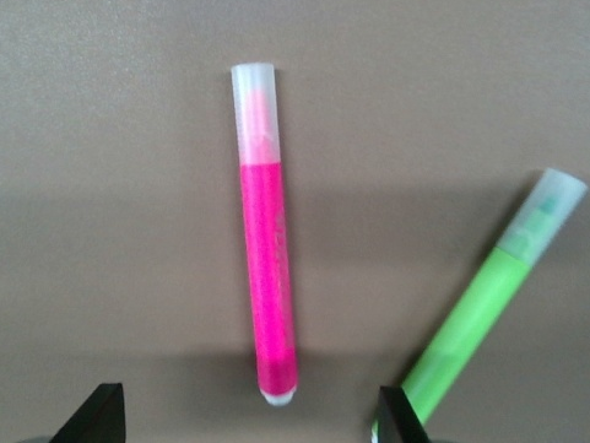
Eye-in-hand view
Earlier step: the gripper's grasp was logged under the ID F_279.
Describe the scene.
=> Two capped markers, one bright pink and one green, lie on a plain grayish-brown surface. The pink one is near the middle and the green one is tilted at the right. Dark gripper tips show at the bottom edge, and soft shadows fall across the surface.
How far away from the viewer does the surface at x=358, y=92 sit? Report lengths in millimetres. A rough figure will do. Tell me briefly.
=> 177 mm from the camera.
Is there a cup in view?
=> No, there isn't.
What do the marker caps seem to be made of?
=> Translucent plastic
Determine whether the magenta pen @ x=268, y=234 is positioned at a distance of less than 360 mm from the camera.
=> yes
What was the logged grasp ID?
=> F_279
